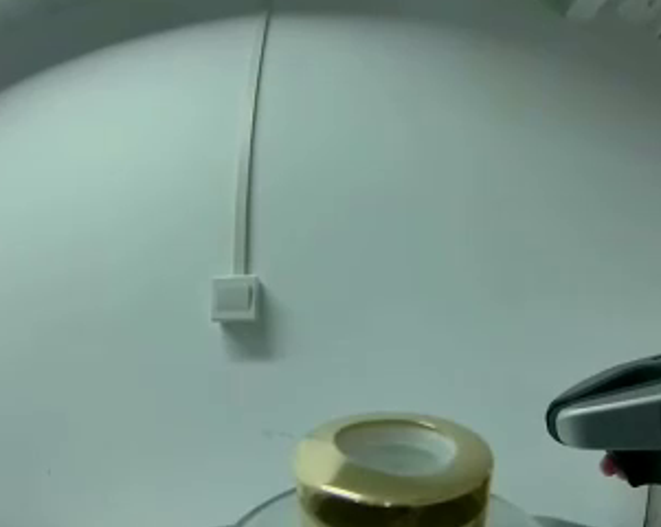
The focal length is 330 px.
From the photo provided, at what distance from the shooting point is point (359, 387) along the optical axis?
0.615 meters

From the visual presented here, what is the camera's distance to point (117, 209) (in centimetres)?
77.1

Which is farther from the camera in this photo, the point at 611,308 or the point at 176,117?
the point at 176,117

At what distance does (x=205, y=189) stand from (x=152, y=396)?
0.460 meters

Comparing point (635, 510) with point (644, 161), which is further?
point (644, 161)

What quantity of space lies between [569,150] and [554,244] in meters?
0.307

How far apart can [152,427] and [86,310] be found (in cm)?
31.2

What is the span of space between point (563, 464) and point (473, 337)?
37.9cm

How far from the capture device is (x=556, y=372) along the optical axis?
60.5 cm

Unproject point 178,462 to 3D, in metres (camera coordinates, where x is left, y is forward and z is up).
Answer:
(0.334, 0.589, -0.389)

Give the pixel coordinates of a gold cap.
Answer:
[389, 512]

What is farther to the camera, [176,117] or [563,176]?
[176,117]

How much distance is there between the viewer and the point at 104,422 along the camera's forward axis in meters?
0.624

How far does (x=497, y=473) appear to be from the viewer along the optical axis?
53.9cm

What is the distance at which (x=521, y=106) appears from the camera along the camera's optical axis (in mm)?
828

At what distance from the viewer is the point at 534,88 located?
0.853 meters

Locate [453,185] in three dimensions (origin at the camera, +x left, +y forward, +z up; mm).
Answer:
(-272, 746, 187)

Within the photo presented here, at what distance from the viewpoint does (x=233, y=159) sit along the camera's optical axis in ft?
2.575
